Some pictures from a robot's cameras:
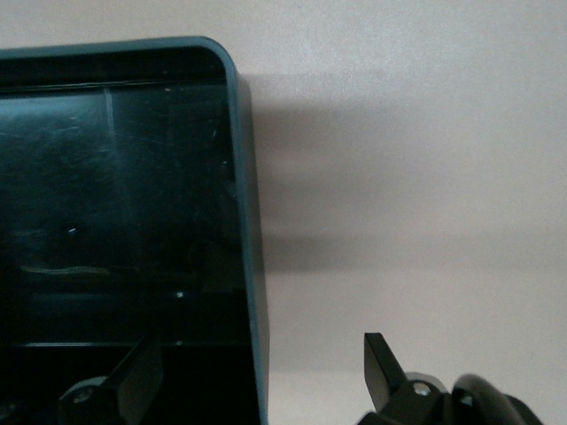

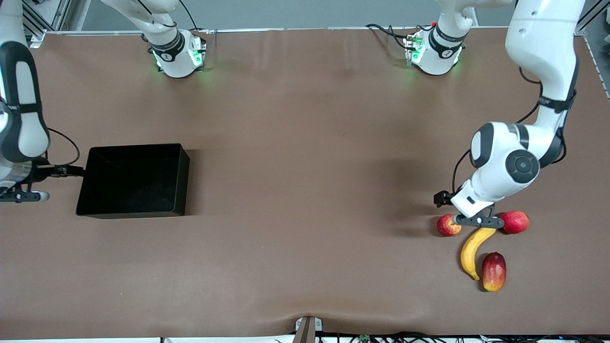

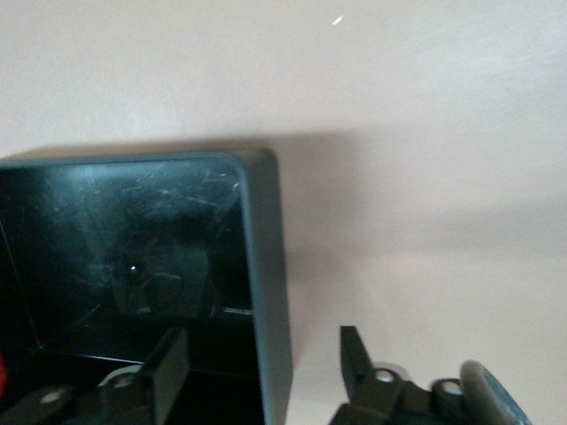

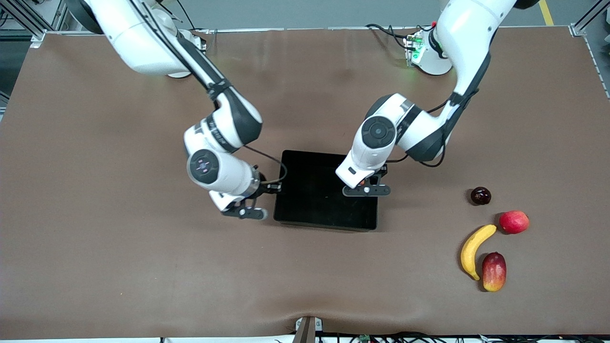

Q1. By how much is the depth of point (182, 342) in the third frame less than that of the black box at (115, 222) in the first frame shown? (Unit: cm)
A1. 12.2 centimeters

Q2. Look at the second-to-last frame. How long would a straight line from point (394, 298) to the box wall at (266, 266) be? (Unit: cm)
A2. About 12.7 centimeters

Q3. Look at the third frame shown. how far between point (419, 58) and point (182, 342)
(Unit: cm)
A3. About 21.8 centimeters

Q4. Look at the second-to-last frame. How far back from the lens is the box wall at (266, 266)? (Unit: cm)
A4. About 20.4 centimeters

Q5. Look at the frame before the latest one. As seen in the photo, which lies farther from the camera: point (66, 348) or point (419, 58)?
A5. Point (66, 348)

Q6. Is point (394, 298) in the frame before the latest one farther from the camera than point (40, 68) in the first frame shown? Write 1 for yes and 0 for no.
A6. 1

